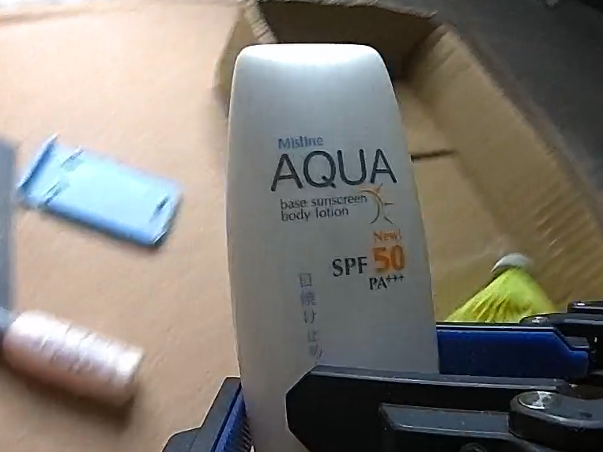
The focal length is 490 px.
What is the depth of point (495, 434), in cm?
6.9
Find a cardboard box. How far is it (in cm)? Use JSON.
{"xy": [495, 190], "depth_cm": 33.2}
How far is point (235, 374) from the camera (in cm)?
20.6
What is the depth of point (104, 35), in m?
0.27
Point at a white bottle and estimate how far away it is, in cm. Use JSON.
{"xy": [325, 226], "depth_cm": 9.9}
